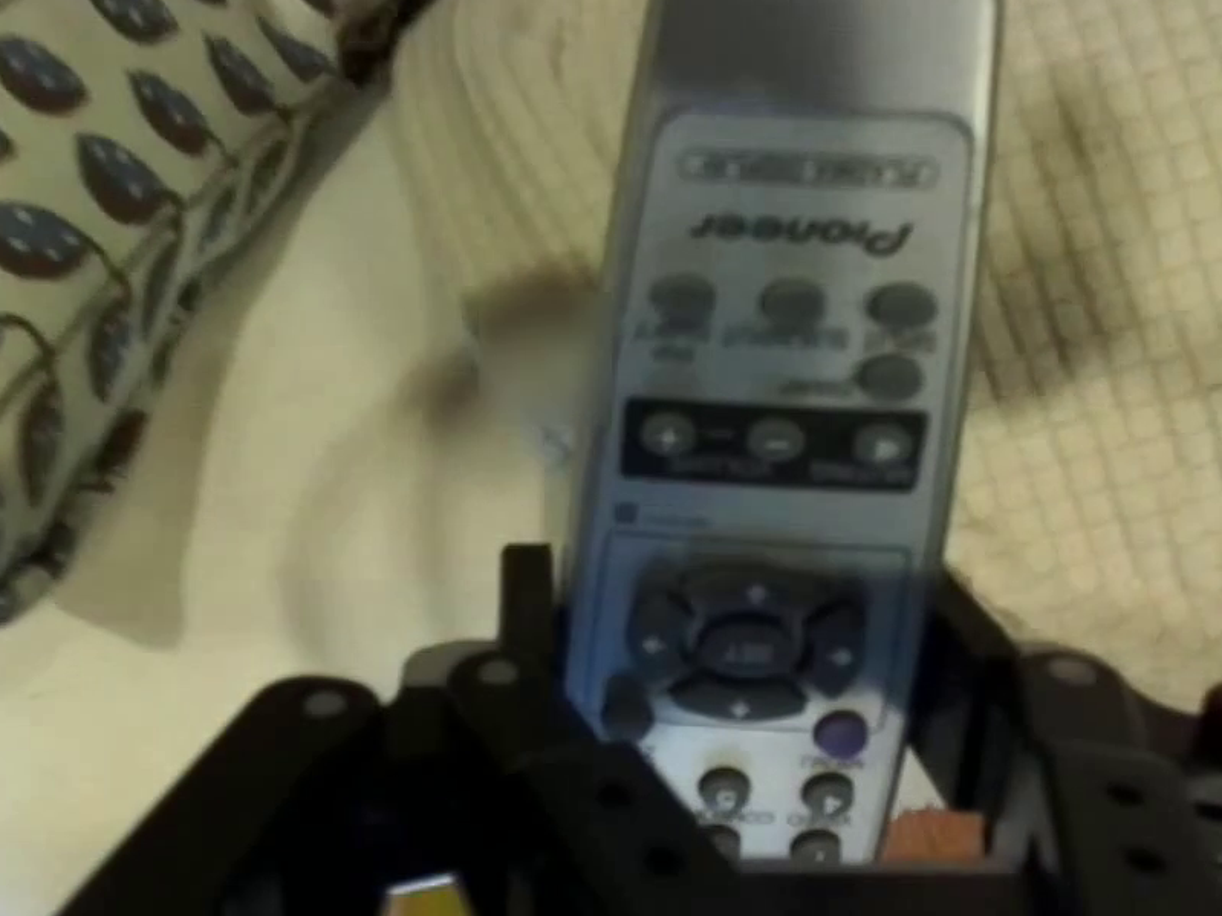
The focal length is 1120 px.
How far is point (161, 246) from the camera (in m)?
0.21
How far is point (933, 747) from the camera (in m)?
0.14
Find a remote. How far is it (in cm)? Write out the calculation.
Position in the image: (797, 213)
Opposite edges: (602, 367), (960, 415)
Size in pixels = sqrt((960 - 602)^2 + (415 - 367)^2) = 361 px
Actual size ≈ 4.4 cm
Depth = focal length * actual size / size in pixels = 1120 * 4.4 / 361 = 13.7 cm
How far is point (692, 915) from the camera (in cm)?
8.0
